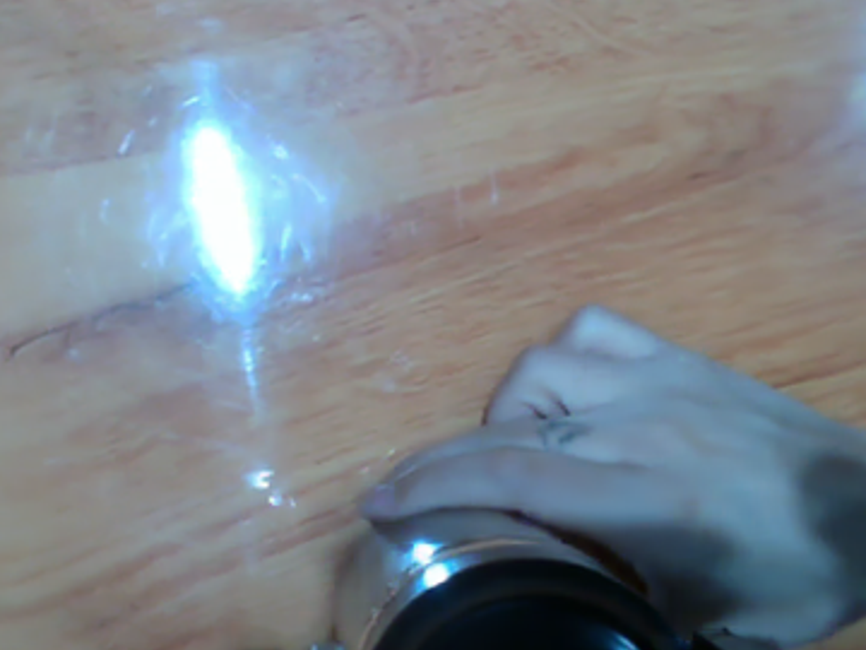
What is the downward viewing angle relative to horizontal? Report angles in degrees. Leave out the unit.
82
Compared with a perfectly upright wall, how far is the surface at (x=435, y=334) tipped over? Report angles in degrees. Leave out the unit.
90
